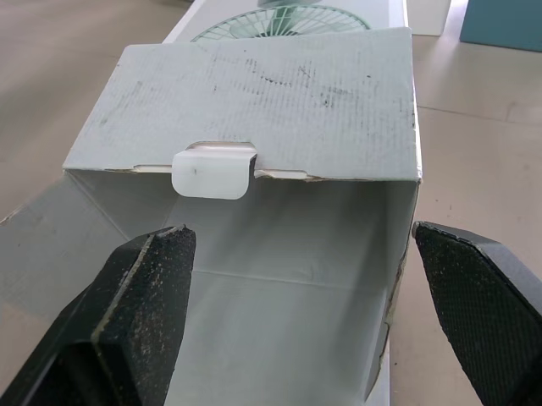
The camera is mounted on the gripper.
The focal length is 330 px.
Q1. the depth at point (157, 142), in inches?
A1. 5.1 in

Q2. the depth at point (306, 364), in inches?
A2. 5.9 in

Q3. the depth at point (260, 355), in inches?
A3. 6.1 in

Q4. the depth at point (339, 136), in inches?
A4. 4.4 in

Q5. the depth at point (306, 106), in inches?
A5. 4.8 in

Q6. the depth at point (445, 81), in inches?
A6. 10.7 in

